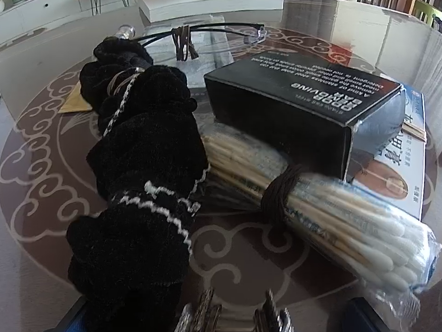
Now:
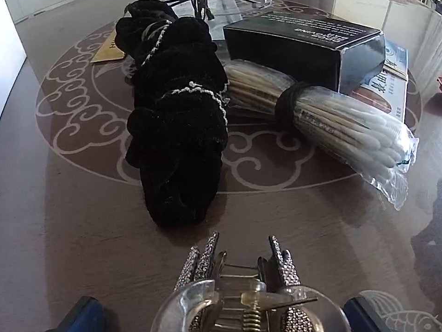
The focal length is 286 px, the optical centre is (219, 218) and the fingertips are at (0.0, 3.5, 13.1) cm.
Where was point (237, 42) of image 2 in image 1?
[221, 97]
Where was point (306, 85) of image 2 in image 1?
[302, 170]
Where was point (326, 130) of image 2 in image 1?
[325, 238]
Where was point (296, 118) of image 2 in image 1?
[288, 218]
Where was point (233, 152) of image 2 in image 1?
[207, 257]
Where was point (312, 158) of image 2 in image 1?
[305, 262]
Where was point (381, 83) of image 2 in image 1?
[396, 149]
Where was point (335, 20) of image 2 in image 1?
[342, 66]
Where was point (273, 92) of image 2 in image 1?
[260, 180]
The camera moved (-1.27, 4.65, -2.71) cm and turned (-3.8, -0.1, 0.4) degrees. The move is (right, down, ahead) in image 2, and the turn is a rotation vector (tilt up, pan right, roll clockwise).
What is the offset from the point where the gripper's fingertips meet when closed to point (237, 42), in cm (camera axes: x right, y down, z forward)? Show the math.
Same point in image 1: (221, 97)
Lens distortion: too large to triangulate
Depth by eye ≈ 17.6 cm
Right of the camera ≈ 1.2 cm
Down from the camera ≈ -12.5 cm
From the fingertips = (right, down, depth) - fingertips = (1.2, -12.5, 17.6) - (0.0, 3.5, 13.1) = (1.2, -16.0, 4.5) cm
Would closing now pinch that exact spot? no
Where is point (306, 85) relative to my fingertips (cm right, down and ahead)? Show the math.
Same point in image 1: (302, 170)
Lens distortion: too large to triangulate
Depth by eye ≈ 14.5 cm
Right of the camera ≈ 4.9 cm
Down from the camera ≈ -7.5 cm
From the fingertips = (right, down, depth) - fingertips = (4.9, -7.5, 14.5) - (0.0, 3.5, 13.1) = (4.9, -11.0, 1.4) cm
Would closing now pinch that exact spot? no
